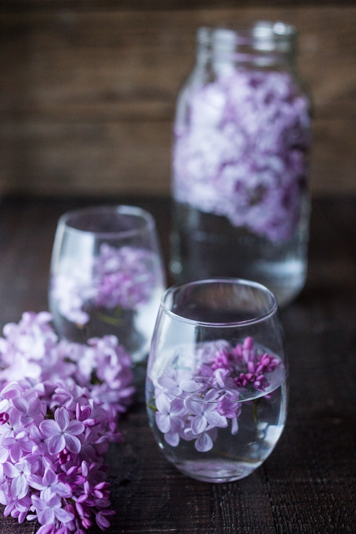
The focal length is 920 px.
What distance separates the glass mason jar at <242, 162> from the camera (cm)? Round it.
~75 centimetres.
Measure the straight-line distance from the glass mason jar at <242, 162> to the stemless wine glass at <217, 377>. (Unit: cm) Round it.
~25 centimetres.
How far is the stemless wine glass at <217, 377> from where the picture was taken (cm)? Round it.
~55 centimetres.
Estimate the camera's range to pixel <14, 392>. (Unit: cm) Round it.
~55 centimetres.
